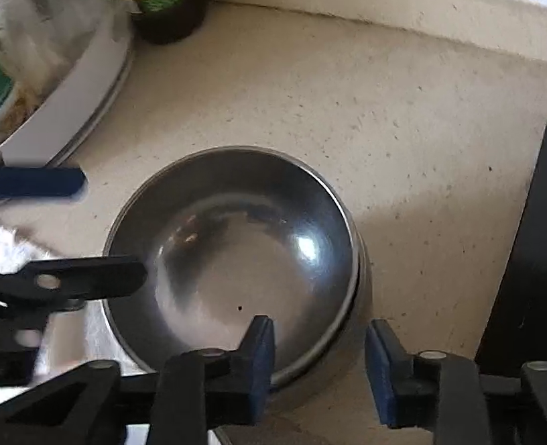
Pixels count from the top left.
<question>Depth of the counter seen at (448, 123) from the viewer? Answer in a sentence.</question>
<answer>The camera is separated from the counter seen at (448, 123) by 32.8cm.</answer>
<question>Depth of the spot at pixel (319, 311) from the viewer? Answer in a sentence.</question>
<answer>The camera is separated from the spot at pixel (319, 311) by 27.1cm.</answer>
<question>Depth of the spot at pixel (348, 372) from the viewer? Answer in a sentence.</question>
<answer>The camera is separated from the spot at pixel (348, 372) by 27.1cm.</answer>
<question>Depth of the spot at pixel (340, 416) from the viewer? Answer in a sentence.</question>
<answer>The camera is separated from the spot at pixel (340, 416) by 25.8cm.</answer>
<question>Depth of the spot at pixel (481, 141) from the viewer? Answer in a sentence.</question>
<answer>The camera is separated from the spot at pixel (481, 141) by 31.5cm.</answer>
